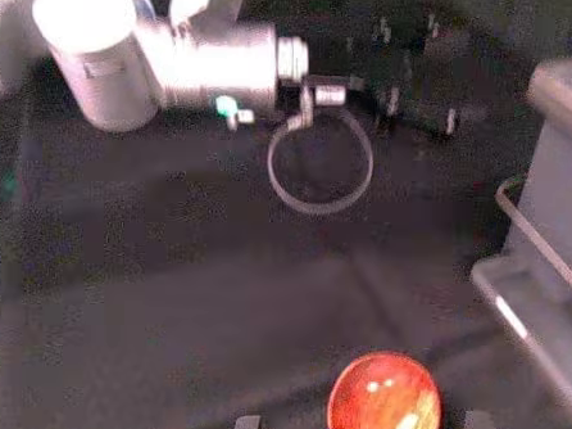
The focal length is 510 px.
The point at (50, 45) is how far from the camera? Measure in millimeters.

325 millimeters

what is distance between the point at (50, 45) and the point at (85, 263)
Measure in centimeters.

15.7 centimeters

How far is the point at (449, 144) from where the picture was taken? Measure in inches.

19.4 inches

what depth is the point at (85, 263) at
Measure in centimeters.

39.6 centimeters

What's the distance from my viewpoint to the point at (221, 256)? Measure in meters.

0.394 meters

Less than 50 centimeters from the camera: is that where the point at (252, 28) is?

yep

